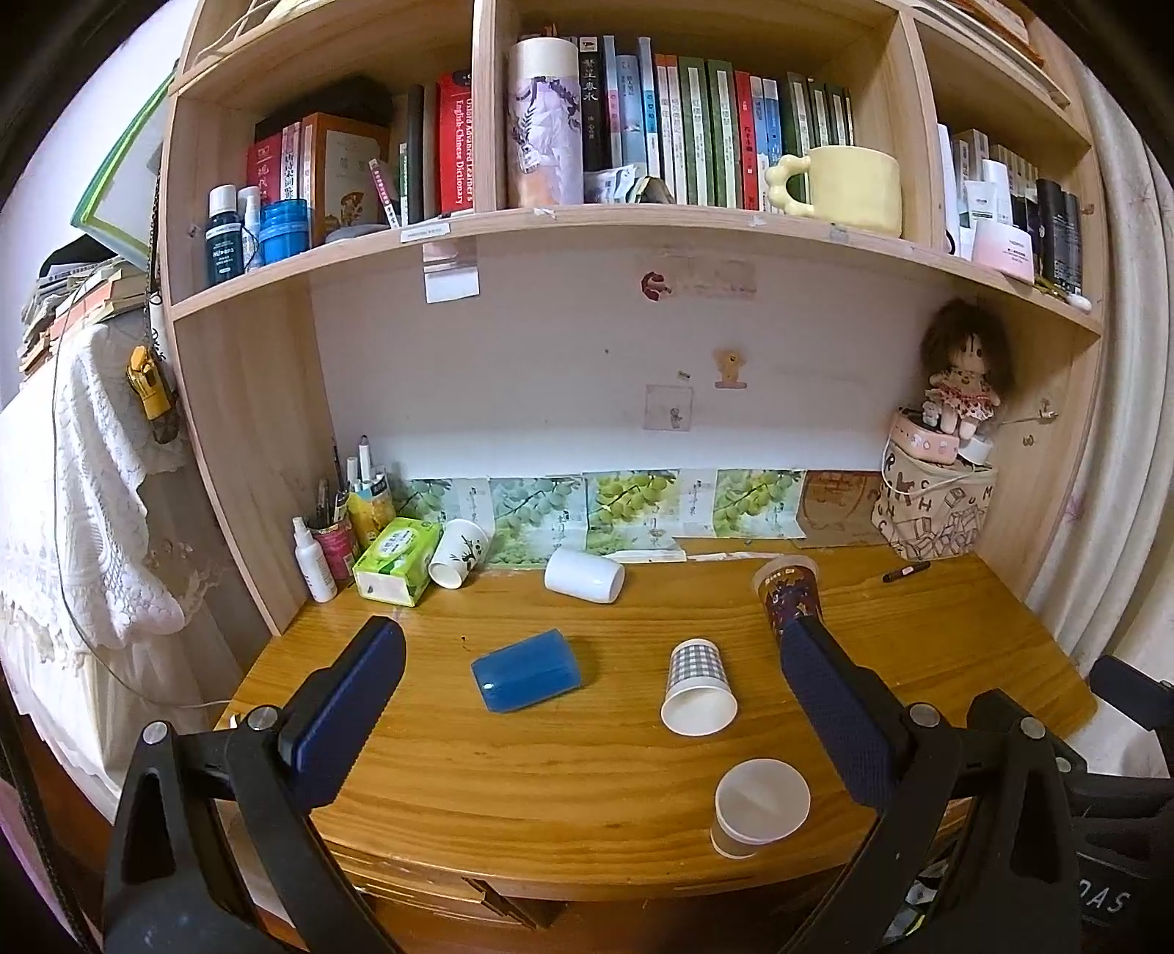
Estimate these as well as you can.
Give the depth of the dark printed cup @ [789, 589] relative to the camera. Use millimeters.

Around 479 mm.

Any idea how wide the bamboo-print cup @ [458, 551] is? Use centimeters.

6.4 cm

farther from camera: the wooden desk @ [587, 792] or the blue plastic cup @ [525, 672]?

That's the blue plastic cup.

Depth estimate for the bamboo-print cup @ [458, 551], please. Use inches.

Around 24.0 in.

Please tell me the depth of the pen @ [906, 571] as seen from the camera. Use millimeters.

Roughly 566 mm.

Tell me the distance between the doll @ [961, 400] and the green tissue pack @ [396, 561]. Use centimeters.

It comes to 87.4 cm.

